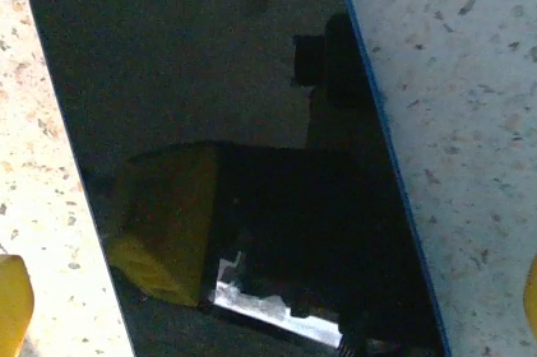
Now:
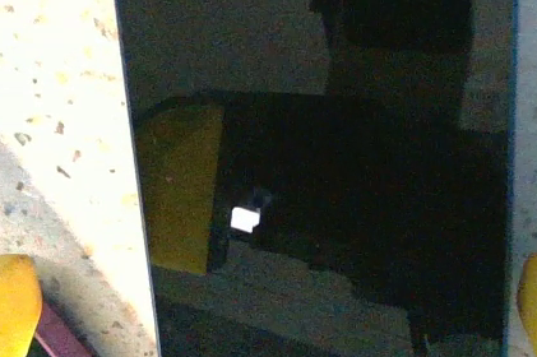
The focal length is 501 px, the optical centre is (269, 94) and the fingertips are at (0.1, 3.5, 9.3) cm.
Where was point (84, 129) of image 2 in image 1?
[22, 211]
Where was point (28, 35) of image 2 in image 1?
out of view
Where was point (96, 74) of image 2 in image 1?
[36, 165]
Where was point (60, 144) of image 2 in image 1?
[1, 224]
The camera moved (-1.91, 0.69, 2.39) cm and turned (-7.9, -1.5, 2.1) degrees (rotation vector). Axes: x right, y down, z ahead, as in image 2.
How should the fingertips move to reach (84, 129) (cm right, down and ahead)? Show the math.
In image 1: (22, 211)
Lens distortion: small, but the shift is too small to rely on once the turn is undone
Depth ≈ 11.0 cm
Right of the camera = (x - centre x) · depth / focal length = (84 - 269) · 11.0 / 501 = -4.1 cm
Down from the camera = (y - centre y) · depth / focal length = (129 - 94) · 11.0 / 501 = 0.8 cm
From the fingertips = (right, down, depth) - fingertips = (-4.1, 0.8, 11.0) - (0.1, 3.5, 9.3) = (-4.2, -2.7, 1.7) cm
Would the fingertips close on that exact spot? no
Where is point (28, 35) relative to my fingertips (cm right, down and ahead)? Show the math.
In image 1: out of view, so can't triangulate
Depth ≈ 10.8 cm
Right of the camera = (x - centre x) · depth / focal length = (28 - 269) · 10.8 / 501 = -5.2 cm
Down from the camera = (y - centre y) · depth / focal length = (35 - 94) · 10.8 / 501 = -1.3 cm
From the fingertips = (right, down, depth) - fingertips = (-5.2, -1.3, 10.8) - (0.1, 3.5, 9.3) = (-5.3, -4.8, 1.5) cm
Would the fingertips close on that exact spot? no
